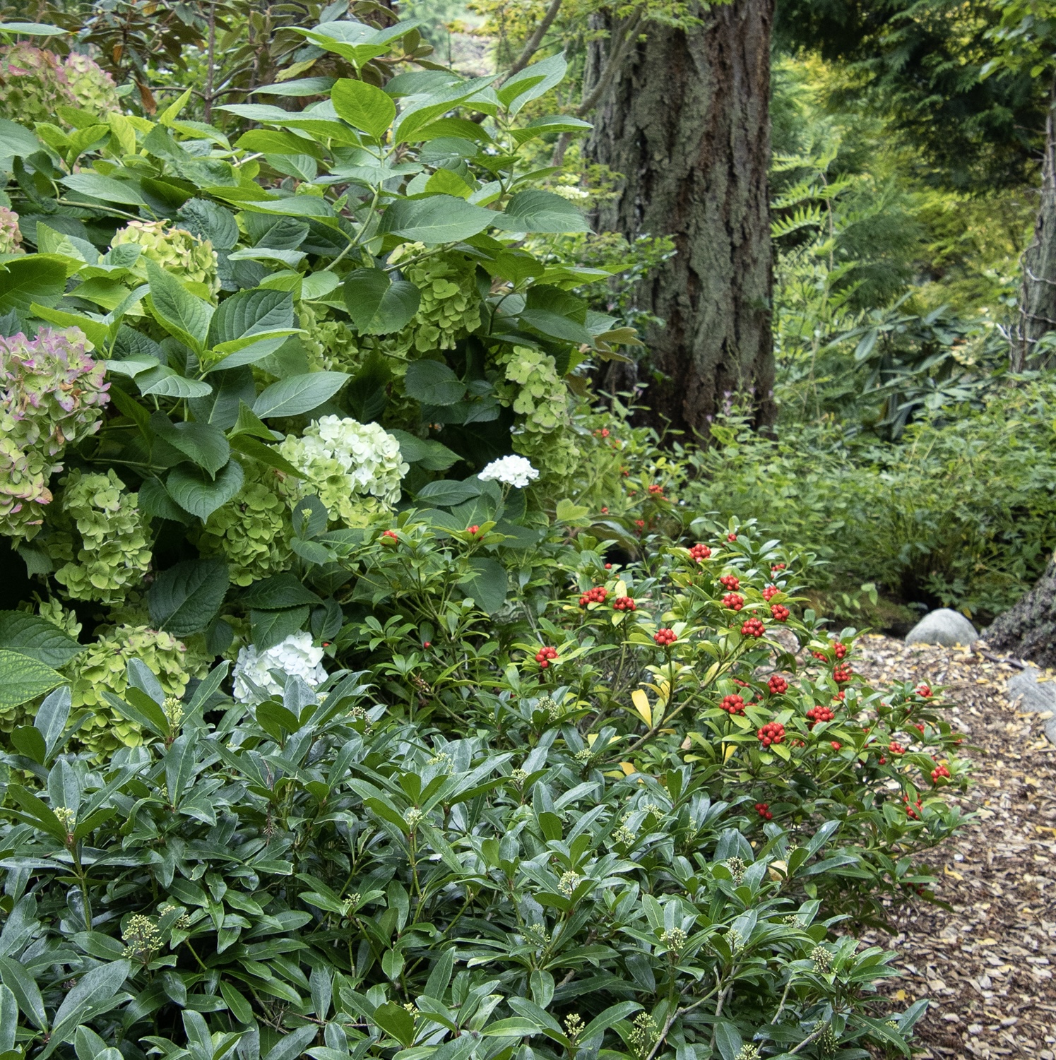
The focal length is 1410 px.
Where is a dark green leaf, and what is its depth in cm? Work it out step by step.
Location: (188, 596)
Edge pixels: (155, 624), (224, 563)
Span in pixels = sqrt((224 - 155)**2 + (624 - 563)**2) = 92 px
Real span ~ 12.0 cm
Depth = focal length * real span / span in pixels = 1410 * 12.0 / 92 = 183.9 cm
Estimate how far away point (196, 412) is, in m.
1.78
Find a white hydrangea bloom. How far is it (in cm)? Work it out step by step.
Location: (348, 465)
Edge pixels: (287, 435), (399, 496)
Span in pixels = sqrt((399 - 287)**2 + (496 - 435)**2) = 128 px
Real span ~ 17.9 cm
Depth = focal length * real span / span in pixels = 1410 * 17.9 / 128 = 197.2 cm
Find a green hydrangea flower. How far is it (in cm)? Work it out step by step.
Location: (116, 681)
Edge pixels: (78, 738), (171, 634)
Span in pixels = sqrt((171 - 78)**2 + (738 - 634)**2) = 140 px
Real span ~ 16.9 cm
Depth = focal length * real span / span in pixels = 1410 * 16.9 / 140 = 170.2 cm
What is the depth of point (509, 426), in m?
2.22
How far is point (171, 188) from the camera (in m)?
2.06
